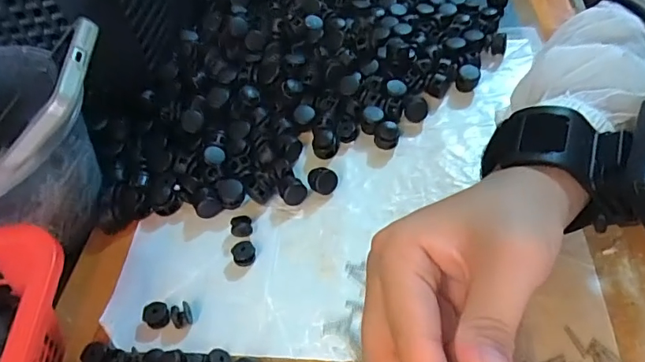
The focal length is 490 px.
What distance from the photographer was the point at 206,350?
10.18 inches

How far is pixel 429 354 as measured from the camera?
17.3 centimetres

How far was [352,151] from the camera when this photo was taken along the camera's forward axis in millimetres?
340

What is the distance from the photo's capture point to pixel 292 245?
29.9 cm

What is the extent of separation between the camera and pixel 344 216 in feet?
1.011

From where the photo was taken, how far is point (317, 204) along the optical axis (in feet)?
1.032

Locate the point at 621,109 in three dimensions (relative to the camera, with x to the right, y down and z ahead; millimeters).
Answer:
(154, -37, 251)

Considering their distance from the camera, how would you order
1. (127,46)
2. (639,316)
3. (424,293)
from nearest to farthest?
(424,293)
(639,316)
(127,46)

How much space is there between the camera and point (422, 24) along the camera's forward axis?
400mm

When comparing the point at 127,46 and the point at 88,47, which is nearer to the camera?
the point at 88,47

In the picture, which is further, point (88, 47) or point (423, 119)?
point (423, 119)

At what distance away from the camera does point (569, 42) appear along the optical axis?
0.300 m

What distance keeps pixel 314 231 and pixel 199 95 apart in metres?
0.136

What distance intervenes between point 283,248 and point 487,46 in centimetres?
22.9

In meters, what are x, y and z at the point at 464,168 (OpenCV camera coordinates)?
(0.093, -0.008, 0.320)

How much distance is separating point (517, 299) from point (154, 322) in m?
0.190

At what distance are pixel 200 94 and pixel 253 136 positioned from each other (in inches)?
2.16

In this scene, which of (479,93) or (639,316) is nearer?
(639,316)

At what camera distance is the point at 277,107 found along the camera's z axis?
1.146ft

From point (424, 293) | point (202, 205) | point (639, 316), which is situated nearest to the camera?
point (424, 293)

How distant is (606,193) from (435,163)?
0.396ft

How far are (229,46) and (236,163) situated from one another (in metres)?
0.103

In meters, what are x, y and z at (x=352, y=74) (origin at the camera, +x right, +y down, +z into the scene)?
(0.023, -0.080, 0.365)
